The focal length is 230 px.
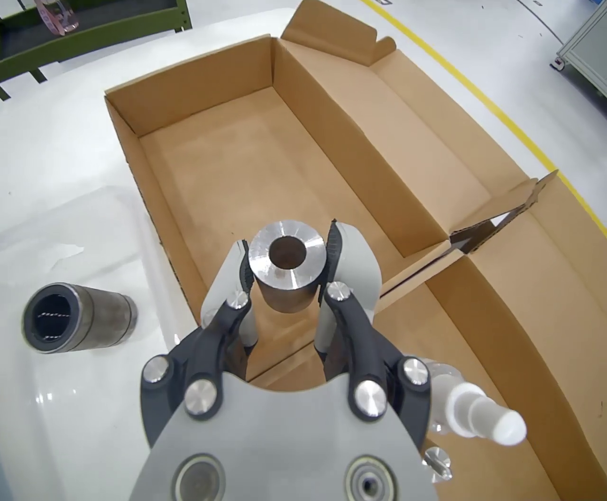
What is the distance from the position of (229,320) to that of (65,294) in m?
0.164

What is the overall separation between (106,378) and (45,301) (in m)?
0.093

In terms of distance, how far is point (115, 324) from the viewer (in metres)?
0.193

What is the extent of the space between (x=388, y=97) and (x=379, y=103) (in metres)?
0.054

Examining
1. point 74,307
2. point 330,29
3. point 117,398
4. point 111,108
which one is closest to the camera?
point 74,307

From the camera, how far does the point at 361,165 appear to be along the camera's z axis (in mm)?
240

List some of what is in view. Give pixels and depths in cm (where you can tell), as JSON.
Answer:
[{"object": "short steel bushing", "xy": [289, 266]}, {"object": "dark linear bearing", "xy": [76, 317], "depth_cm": 15.3}, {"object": "white bottle", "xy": [474, 415], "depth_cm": 9.1}]

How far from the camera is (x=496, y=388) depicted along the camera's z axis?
0.204 meters

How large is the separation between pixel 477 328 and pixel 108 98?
0.436 meters

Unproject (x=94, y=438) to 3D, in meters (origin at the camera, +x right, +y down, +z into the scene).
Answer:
(-0.182, 0.182, 0.183)

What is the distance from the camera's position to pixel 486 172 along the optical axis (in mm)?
304

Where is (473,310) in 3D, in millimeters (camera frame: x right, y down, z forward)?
(163, 66, 196)

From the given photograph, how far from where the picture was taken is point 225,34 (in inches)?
14.35

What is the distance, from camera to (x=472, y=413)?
9.2 centimetres

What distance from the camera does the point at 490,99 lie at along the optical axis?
123.0 centimetres

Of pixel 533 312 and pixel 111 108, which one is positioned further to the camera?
pixel 111 108

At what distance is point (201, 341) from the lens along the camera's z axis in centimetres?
7.2

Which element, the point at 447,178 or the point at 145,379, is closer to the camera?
the point at 145,379
